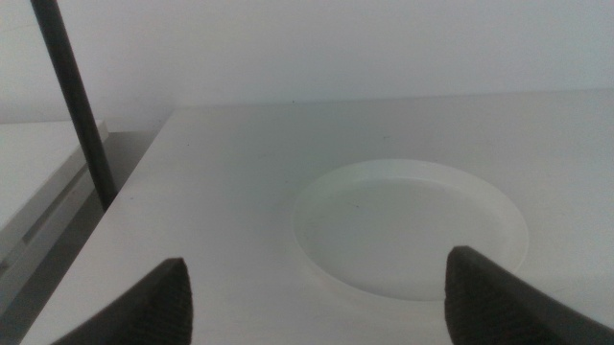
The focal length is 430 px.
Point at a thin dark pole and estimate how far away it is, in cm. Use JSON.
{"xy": [71, 96], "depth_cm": 38.7}
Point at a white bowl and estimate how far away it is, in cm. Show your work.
Position in the image: (408, 225)
Opposite edges: (294, 213), (526, 246)
Size in the image = √((526 - 294)² + (246 - 213)²) = 234 px
True size ≈ 18.8 cm
Distance = focal length · true size / size in the image = 430 · 18.8 / 234 = 34.5 cm
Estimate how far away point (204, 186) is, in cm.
45.7
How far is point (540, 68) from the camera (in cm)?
59.8
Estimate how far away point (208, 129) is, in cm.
58.4
